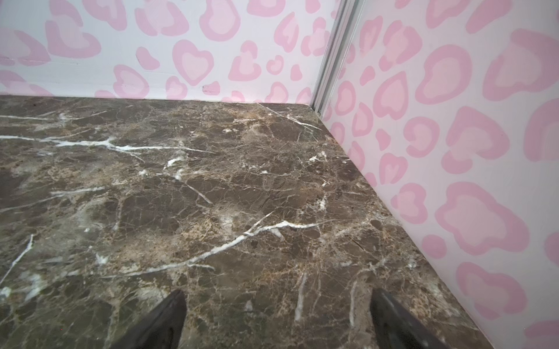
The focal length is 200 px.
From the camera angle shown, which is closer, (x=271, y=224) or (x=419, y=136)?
(x=271, y=224)

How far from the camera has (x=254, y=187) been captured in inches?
10.65

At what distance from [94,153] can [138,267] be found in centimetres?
17.2

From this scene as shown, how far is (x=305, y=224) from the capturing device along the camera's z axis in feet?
0.809

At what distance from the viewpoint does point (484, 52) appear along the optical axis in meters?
0.232

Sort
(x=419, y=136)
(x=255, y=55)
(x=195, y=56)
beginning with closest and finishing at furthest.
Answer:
(x=419, y=136) → (x=195, y=56) → (x=255, y=55)

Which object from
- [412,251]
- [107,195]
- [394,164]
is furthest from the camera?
[394,164]

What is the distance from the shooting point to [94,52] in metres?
0.326

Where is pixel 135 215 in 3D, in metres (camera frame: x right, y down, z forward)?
(-0.154, 0.041, 0.212)

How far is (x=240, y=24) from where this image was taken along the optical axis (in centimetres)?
36.3

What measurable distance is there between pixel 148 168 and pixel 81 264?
0.118 m

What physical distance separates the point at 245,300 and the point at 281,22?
436 mm

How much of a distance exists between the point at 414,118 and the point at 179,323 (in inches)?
14.71

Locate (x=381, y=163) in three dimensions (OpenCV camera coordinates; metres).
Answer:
(0.198, -0.021, 0.375)

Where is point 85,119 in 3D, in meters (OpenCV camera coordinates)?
(-0.293, -0.080, 0.298)

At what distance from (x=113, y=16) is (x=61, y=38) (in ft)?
0.281

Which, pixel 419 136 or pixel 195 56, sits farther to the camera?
pixel 195 56

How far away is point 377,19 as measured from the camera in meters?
0.355

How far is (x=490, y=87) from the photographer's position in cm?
22.9

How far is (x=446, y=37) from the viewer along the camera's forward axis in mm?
264

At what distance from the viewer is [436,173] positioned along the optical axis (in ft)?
0.946

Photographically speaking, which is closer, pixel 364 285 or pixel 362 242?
pixel 364 285

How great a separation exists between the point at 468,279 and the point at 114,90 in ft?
2.091
